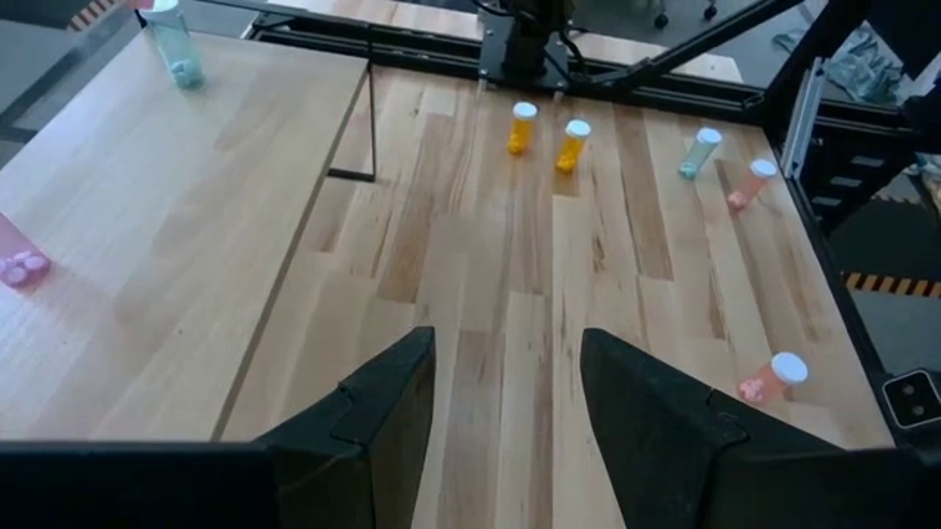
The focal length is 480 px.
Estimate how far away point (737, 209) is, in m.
0.59
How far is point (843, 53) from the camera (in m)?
2.62
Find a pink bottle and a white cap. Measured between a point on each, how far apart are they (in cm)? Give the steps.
Pink bottle: pixel (762, 168), depth ≈ 54.6 cm
White cap: pixel (788, 368), depth ≈ 39.3 cm
Gap in the image plane ≈ 21.1 cm
Depth gap = 54.6 − 39.3 = 15.3 cm
Straight-line distance = √(gap in the image plane² + depth gap²) = √(21.1² + 15.3²) = 26.1 cm
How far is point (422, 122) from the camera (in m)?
0.61
